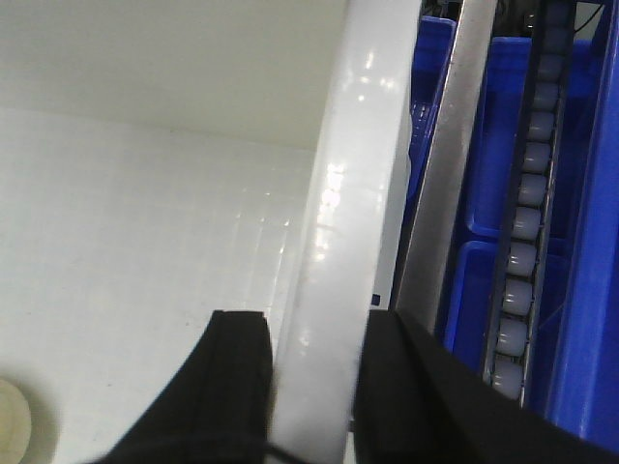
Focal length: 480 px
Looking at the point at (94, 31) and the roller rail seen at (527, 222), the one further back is the roller rail seen at (527, 222).
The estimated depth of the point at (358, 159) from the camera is eleven centimetres.
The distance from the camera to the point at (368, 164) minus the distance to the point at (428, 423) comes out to three centimetres.
